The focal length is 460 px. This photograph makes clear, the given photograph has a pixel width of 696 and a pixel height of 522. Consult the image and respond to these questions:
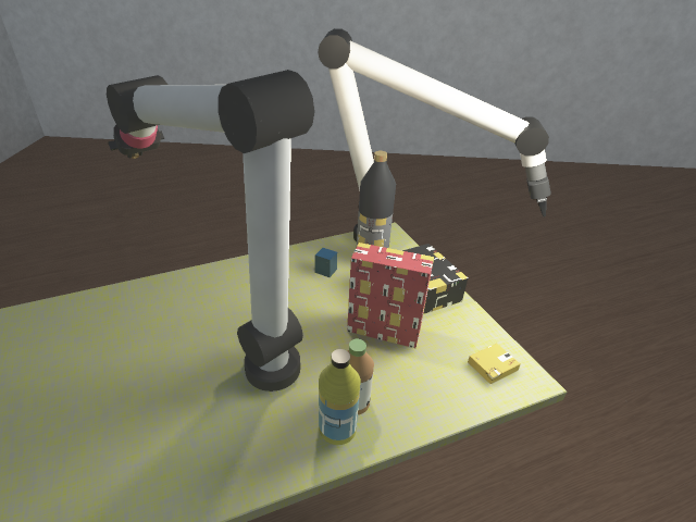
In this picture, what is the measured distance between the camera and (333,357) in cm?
73.3

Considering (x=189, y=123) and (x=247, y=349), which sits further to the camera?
(x=247, y=349)

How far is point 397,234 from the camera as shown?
1392 millimetres

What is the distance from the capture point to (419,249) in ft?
3.931

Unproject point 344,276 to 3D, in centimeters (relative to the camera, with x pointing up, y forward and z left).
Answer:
(-4.2, 121.5, 1.1)

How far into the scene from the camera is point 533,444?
1.880m

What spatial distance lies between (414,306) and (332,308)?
23.8cm

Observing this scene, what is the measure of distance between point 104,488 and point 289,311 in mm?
432

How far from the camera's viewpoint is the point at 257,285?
0.766m

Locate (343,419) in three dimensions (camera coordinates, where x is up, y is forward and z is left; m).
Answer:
(-0.268, 0.778, 0.009)

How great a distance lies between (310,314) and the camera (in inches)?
42.97

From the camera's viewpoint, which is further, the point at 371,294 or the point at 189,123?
the point at 371,294

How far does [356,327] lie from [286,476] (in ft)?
1.196

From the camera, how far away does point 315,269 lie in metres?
1.215

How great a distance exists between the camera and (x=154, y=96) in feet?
2.440

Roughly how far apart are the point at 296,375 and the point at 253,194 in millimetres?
427

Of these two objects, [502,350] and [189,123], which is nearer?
[189,123]

